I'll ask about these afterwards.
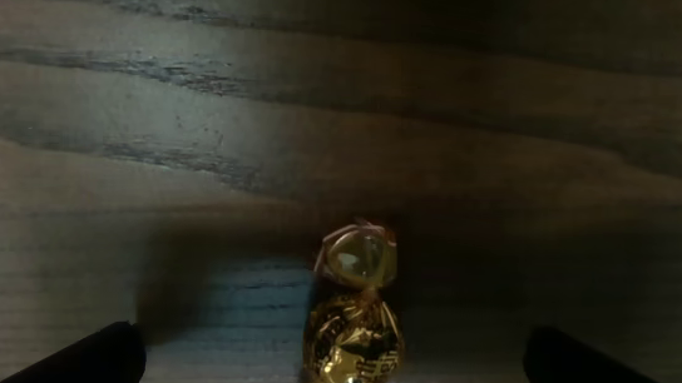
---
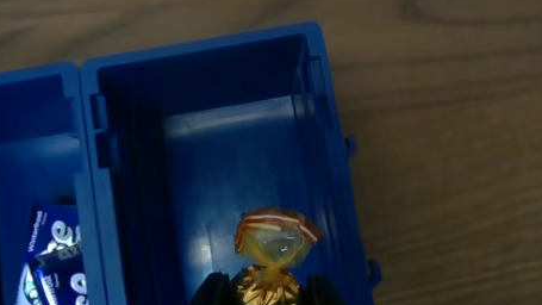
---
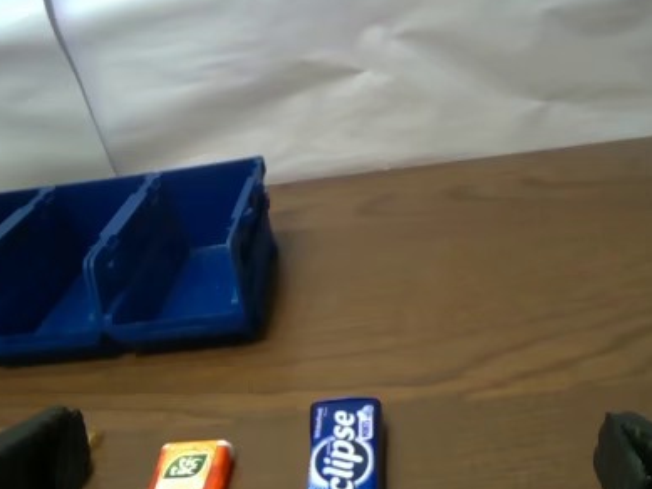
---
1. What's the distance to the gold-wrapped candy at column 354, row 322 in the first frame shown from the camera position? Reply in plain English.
The z-distance from the camera to the gold-wrapped candy at column 354, row 322 in the first frame shown is 8.7 centimeters.
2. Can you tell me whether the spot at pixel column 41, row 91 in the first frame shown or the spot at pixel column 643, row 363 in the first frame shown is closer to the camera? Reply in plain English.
Comparing the spot at pixel column 41, row 91 in the first frame shown with the spot at pixel column 643, row 363 in the first frame shown, the nearer to the camera is the spot at pixel column 41, row 91 in the first frame shown.
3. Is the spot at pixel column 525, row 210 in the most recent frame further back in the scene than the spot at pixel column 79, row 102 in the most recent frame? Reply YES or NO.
NO
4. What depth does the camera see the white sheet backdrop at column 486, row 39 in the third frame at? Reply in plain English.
The range from the camera to the white sheet backdrop at column 486, row 39 in the third frame is 53.1 centimeters.
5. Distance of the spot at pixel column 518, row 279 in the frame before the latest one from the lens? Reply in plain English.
The spot at pixel column 518, row 279 in the frame before the latest one lies at roughly 22.8 centimeters from the camera.
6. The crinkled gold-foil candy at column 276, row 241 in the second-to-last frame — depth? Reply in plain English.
Relative to the camera, the crinkled gold-foil candy at column 276, row 241 in the second-to-last frame sits at a depth of 8.8 centimeters.
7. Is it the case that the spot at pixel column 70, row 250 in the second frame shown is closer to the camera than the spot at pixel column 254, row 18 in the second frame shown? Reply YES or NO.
YES
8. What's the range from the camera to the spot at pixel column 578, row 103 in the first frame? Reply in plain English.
The photo places the spot at pixel column 578, row 103 in the first frame at a depth of 8.4 centimeters.
